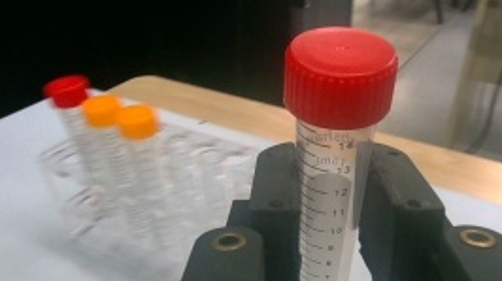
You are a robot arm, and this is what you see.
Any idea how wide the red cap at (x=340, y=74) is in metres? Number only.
0.019
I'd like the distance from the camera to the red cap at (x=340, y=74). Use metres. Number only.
0.065
